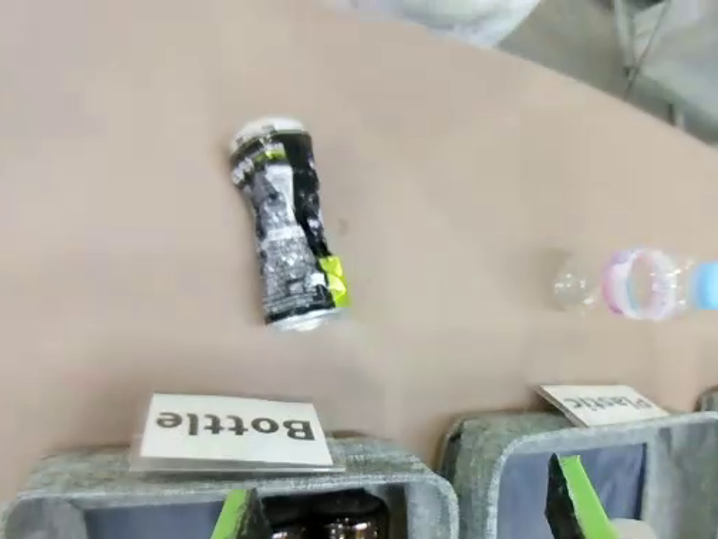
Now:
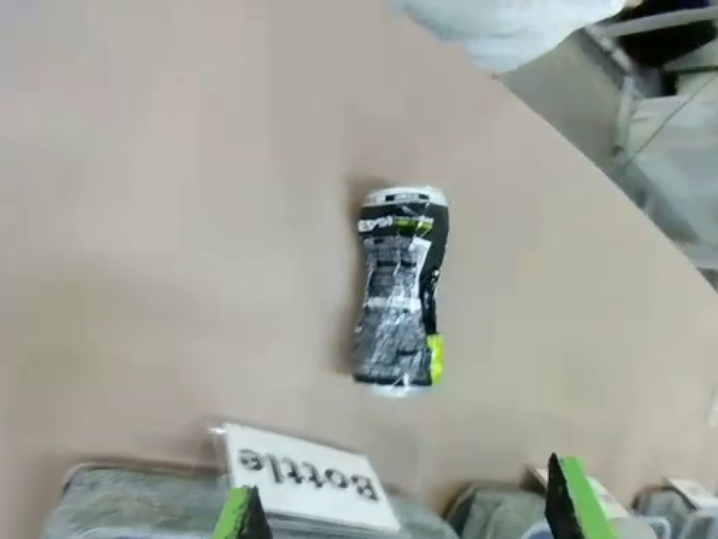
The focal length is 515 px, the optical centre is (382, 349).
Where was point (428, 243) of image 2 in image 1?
[289, 170]
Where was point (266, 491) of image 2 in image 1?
[175, 440]
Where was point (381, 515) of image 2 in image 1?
[311, 451]
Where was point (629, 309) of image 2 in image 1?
[614, 194]
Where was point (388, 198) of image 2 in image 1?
[242, 142]
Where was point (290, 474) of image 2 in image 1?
[209, 426]
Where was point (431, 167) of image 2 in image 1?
[307, 106]
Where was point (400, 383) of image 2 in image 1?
[299, 311]
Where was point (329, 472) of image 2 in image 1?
[256, 421]
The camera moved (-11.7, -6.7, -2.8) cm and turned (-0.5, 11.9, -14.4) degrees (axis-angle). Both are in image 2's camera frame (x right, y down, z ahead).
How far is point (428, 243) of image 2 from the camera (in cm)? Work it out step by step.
Same point in image 1: (289, 170)
Lens distortion: too large to triangulate
Depth by eye ≈ 31.4 cm
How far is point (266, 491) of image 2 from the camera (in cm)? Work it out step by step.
Same point in image 1: (175, 440)
Lens distortion: too large to triangulate
Depth by eye ≈ 27.3 cm
